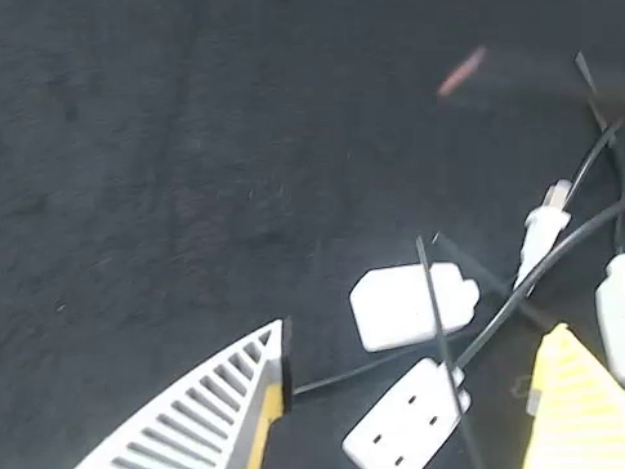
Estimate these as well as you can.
[request] i need the depth for the spot at pixel [117, 99]
Answer in mm. Leave out the unit.
[reply] 308
[request] i need the depth for the spot at pixel [612, 393]
Answer in mm. Leave out the unit.
[reply] 102
[request] i need the depth for the spot at pixel [382, 249]
Answer in mm. Leave out the unit.
[reply] 286
